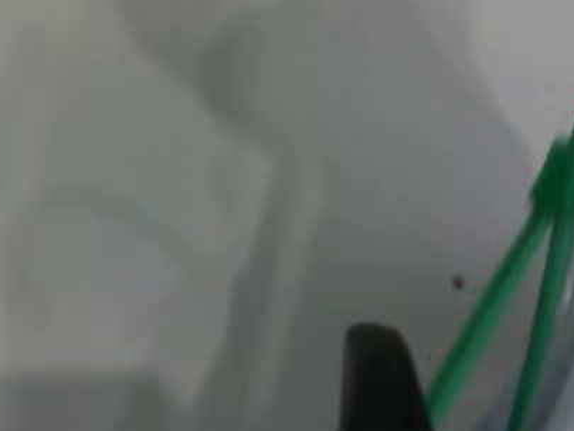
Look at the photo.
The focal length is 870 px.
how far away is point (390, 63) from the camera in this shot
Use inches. About 11.5 in.
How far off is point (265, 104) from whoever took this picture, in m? The depth is 0.274 m.
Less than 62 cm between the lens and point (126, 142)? Yes.
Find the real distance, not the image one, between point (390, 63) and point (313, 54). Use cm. I'd say 2.7 cm.
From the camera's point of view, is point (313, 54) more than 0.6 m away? No.
